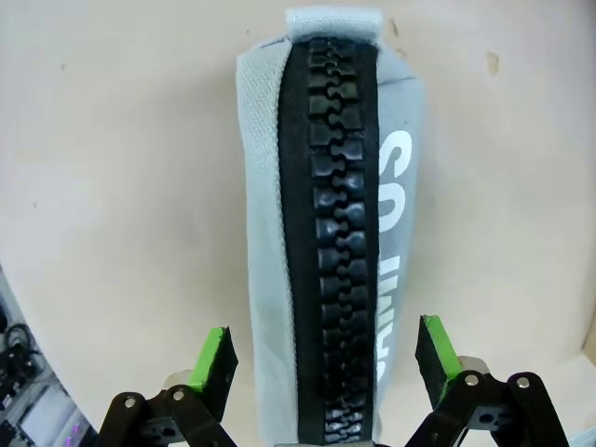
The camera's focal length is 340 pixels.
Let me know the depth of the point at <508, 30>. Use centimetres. 14.2 cm
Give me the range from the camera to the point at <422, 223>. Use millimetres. 183 mm
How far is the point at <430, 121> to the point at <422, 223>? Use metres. 0.057 m
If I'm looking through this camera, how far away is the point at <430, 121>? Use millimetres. 163 mm
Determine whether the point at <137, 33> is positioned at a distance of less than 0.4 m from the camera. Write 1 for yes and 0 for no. 1
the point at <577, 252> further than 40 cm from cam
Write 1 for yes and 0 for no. 0
